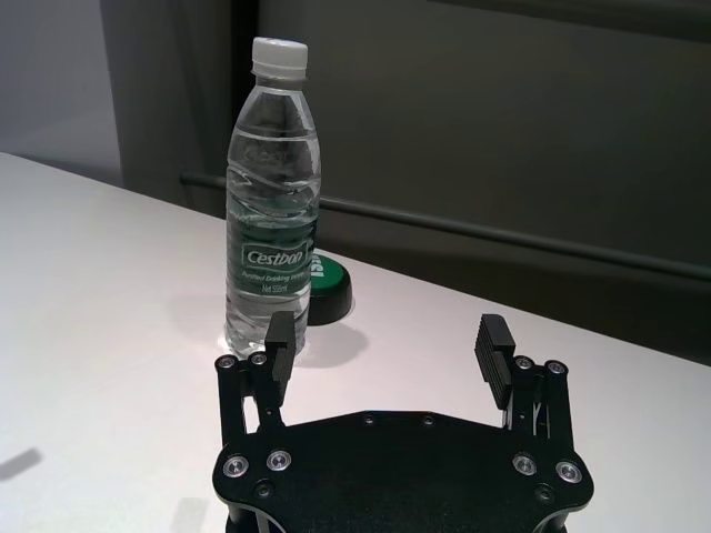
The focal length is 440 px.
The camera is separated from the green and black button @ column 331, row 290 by 38 cm.
